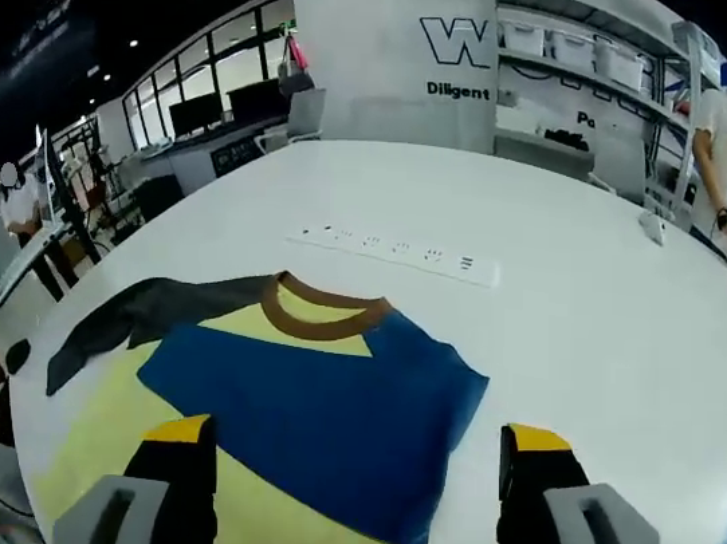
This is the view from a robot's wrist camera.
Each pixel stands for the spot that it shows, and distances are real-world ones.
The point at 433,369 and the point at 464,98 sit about 2437mm from each other.
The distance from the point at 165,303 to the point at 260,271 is 134mm.
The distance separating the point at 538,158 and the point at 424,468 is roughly 1900mm.
